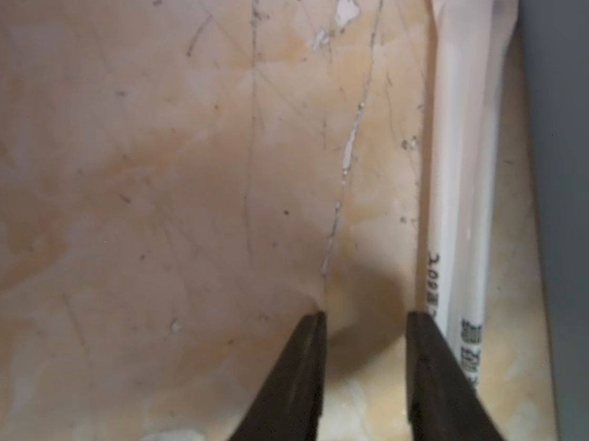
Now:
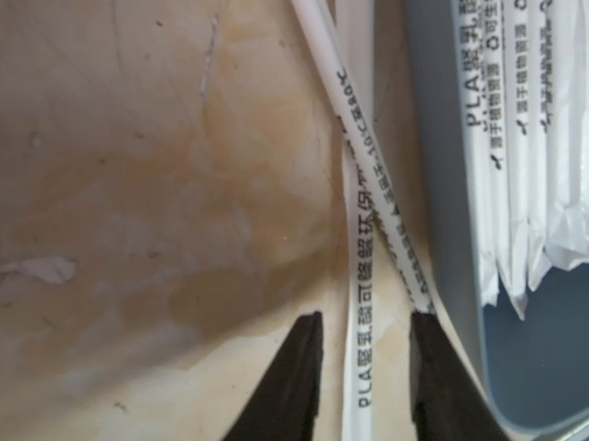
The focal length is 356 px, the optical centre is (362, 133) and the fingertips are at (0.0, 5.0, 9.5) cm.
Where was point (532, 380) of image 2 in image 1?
out of view
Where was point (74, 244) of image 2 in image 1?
[204, 418]
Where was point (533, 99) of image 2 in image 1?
out of view
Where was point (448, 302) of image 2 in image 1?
out of view
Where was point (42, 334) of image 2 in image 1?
out of view
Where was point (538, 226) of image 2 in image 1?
out of view
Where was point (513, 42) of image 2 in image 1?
out of view
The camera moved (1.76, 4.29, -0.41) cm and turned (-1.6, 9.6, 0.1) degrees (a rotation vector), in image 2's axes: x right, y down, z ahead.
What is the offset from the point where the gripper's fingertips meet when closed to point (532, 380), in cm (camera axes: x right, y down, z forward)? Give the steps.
In image 1: out of view, so can't triangulate
Estimated depth ≈ 11.1 cm
Right of the camera ≈ 5.3 cm
Down from the camera ≈ 7.2 cm
Offset = (right, down, depth) - fingertips = (5.3, 7.2, 11.1) - (0.0, 5.0, 9.5) = (5.3, 2.2, 1.6) cm
Between the fingers? no
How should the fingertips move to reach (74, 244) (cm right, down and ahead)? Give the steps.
In image 1: (204, 418)
Lens distortion: small
With the camera's turn undone = (204, 418) rotated by (1.6, -9.6, -0.1) degrees = (131, 428)
Shift in y = 428 - 244 = 184 px
Pixels from centre = 428 - 133 = 295 px
Depth = (focal length · move down - pixels from centre · move ahead) / shift = (356 · 4.29 - 295 · (-0.41)) / 184 = (1527.24 - (-120.95)) / 184 = 1648.19 / 184 = 9.0 cm
Right of the camera ≈ -7.3 cm
Down from the camera ≈ 2.6 cm
Offset = (right, down, depth) - fingertips = (-7.3, 2.6, 9.0) - (0.0, 5.0, 9.5) = (-7.3, -2.4, -0.5) cm
Between the fingers? no
